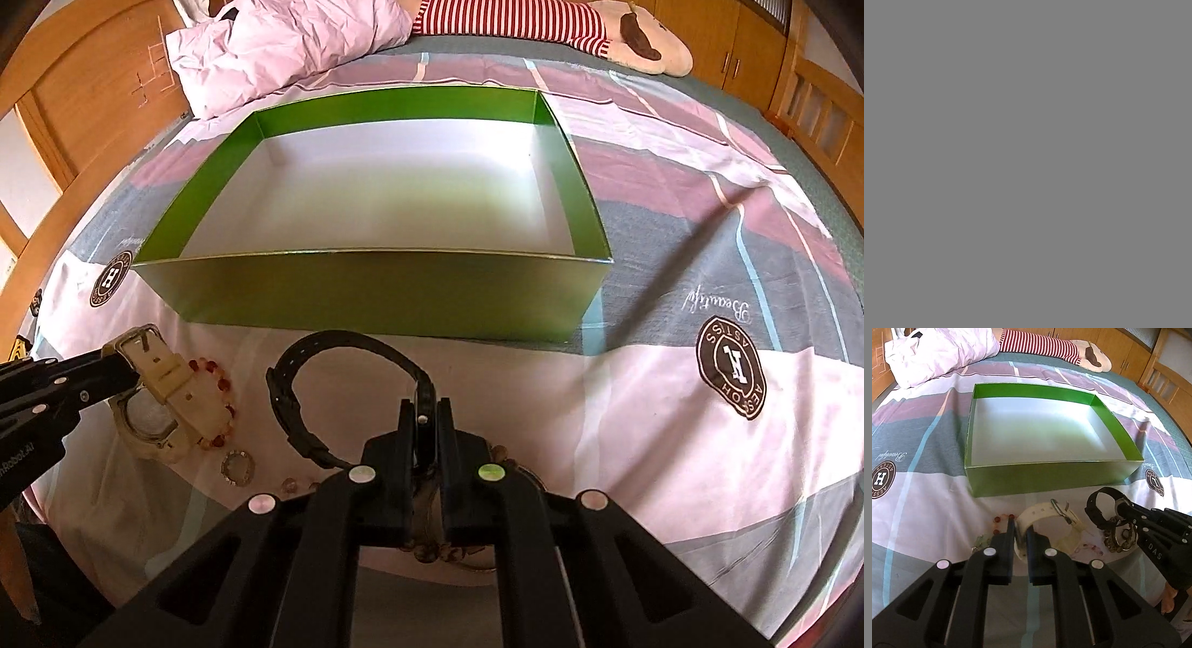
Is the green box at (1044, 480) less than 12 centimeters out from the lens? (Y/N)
N
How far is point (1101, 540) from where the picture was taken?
20.2 centimeters
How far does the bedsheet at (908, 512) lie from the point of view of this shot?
16.2 centimeters
